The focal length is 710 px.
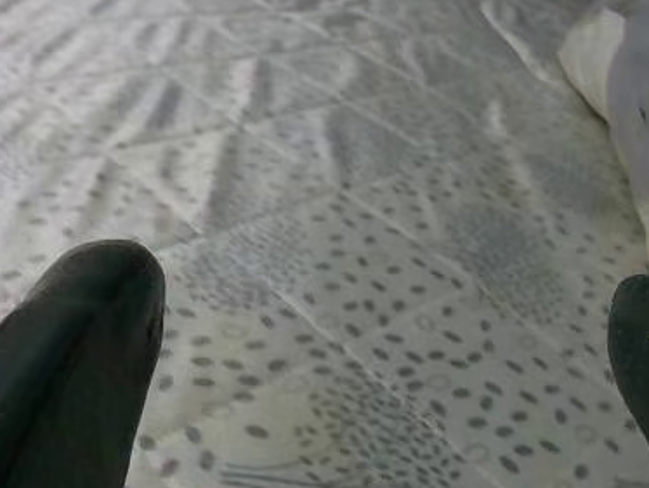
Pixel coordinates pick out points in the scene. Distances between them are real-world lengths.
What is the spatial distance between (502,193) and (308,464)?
10.57 inches

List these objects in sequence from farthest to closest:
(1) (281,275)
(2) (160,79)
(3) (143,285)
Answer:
(2) (160,79) > (1) (281,275) > (3) (143,285)

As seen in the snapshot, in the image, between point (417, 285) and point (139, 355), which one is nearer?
point (139, 355)

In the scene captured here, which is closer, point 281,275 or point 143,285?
point 143,285

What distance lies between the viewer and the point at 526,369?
33.0 cm

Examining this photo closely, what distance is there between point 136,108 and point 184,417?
0.267 metres

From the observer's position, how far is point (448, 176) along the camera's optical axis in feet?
1.559

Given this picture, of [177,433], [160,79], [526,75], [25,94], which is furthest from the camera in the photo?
[526,75]

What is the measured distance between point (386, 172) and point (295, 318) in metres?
0.165

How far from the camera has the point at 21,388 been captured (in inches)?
2.58

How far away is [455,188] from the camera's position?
46.3cm

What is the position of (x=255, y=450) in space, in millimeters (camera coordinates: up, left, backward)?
(-77, 25, -266)

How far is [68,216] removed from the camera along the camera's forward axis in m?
0.367

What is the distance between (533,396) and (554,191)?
0.705ft

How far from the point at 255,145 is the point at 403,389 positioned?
0.717 feet

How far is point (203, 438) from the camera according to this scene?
267 mm

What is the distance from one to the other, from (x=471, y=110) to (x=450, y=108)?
0.74 inches

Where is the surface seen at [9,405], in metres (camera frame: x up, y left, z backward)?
(-0.014, 0.028, -0.064)

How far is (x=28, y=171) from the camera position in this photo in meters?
0.395

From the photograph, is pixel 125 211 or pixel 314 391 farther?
pixel 125 211

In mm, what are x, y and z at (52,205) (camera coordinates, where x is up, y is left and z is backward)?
(20, 141, -372)

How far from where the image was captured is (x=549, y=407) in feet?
1.023

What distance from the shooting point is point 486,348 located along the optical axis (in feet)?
1.103
